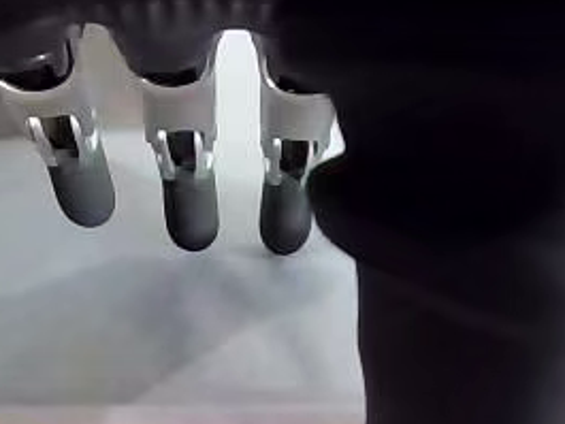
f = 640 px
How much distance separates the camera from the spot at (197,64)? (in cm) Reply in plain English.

Close to 12.1 cm.

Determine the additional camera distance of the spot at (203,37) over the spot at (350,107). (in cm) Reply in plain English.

3.5 cm farther.

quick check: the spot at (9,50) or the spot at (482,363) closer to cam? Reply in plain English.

Closer: the spot at (482,363)

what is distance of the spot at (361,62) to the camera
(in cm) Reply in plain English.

Maybe 5.6 cm.

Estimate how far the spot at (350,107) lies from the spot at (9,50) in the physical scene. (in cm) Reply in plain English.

Around 6.1 cm.

